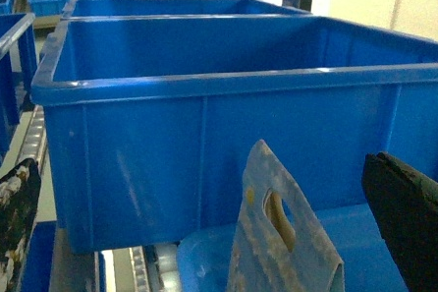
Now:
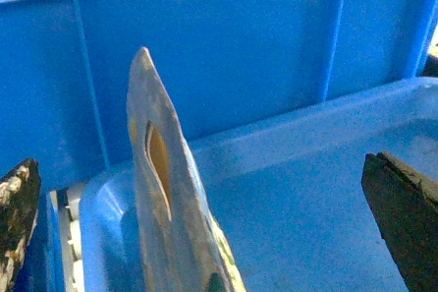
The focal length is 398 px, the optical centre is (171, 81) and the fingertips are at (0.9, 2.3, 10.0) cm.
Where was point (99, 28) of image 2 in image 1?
[214, 124]
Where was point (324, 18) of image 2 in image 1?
[378, 134]
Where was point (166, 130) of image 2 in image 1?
[287, 194]
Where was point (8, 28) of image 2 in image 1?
[155, 116]
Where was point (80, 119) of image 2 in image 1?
[187, 191]
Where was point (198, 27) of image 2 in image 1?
[283, 130]
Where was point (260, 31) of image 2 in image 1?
[329, 139]
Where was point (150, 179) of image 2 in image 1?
[267, 228]
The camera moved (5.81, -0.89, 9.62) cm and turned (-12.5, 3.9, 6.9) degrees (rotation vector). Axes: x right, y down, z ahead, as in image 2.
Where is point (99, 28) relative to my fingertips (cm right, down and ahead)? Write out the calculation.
Match in image 1: (214, 124)
Lens distortion: small
Corrected for the turn = (214, 124) rotated by (12.5, -3.9, -6.9) degrees = (186, 33)
Shift in x = 186 - 99 = 87 px
Pixels from centre = 186 - 171 = 15 px
Depth = (focal length * move right - pixels from centre * move ahead) / shift = (398 * 5.81 - 15 * 9.62) / 87 = (2312.38 - 144.3) / 87 = 2168.08 / 87 = 24.9 cm
Right of the camera = (x - centre x) * depth / focal length = (99 - 171) * 24.9 / 398 = -4.5 cm
Down from the camera = (y - centre y) * depth / focal length = (28 - 81) * 24.9 / 398 = -3.3 cm
From the fingertips = (right, down, depth) - fingertips = (-4.5, -3.3, 24.9) - (0.9, 2.3, 10.0) = (-5.4, -5.6, 14.9) cm
Between the fingers? no
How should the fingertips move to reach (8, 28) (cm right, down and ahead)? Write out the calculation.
Match in image 1: (155, 116)
Lens distortion: small
Corrected for the turn = (155, 116) rotated by (12.5, -3.9, -6.9) degrees = (127, 32)
Shift in x = 127 - 8 = 119 px
Pixels from centre = 127 - 171 = -44 px
Depth = (focal length * move right - pixels from centre * move ahead) / shift = (398 * 5.81 - (-44) * 9.62) / 119 = (2312.38 - (-423.28)) / 119 = 2735.66 / 119 = 23.0 cm
Right of the camera = (x - centre x) * depth / focal length = (8 - 171) * 23.0 / 398 = -9.4 cm
Down from the camera = (y - centre y) * depth / focal length = (28 - 81) * 23.0 / 398 = -3.1 cm
From the fingertips = (right, down, depth) - fingertips = (-9.4, -3.1, 23.0) - (0.9, 2.3, 10.0) = (-10.3, -5.4, 13.0) cm
Between the fingers? no
